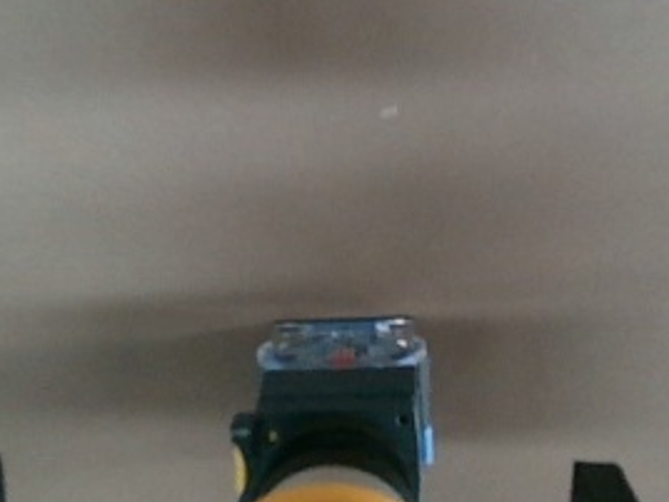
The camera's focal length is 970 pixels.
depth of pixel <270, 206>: 0.216 m
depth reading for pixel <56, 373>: 0.232 m
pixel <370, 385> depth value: 0.190 m
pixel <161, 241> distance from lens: 0.220 m
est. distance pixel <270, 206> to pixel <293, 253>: 0.012 m
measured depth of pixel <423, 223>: 0.216 m
